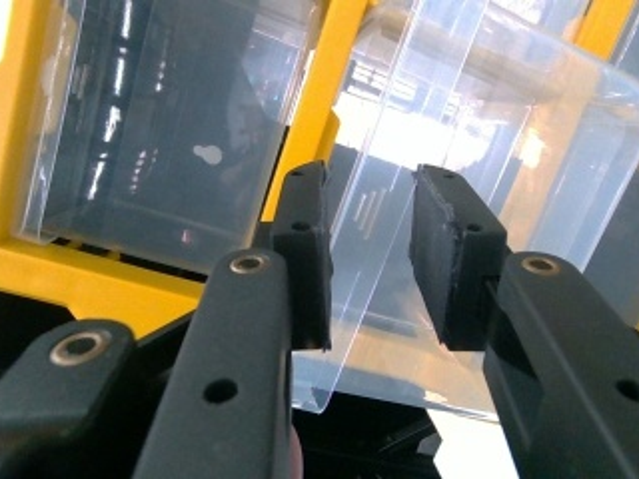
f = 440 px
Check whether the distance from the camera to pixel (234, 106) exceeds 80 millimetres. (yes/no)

Yes

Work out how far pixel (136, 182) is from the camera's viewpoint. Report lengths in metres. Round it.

It's 0.16 metres away.

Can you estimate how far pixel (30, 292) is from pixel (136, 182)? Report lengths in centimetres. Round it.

roughly 5 centimetres

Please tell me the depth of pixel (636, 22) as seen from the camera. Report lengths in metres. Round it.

It's roughly 0.16 metres from the lens.

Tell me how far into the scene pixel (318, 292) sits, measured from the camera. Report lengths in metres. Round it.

The camera is 0.09 metres from pixel (318, 292).

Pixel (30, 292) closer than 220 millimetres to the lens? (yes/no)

Yes

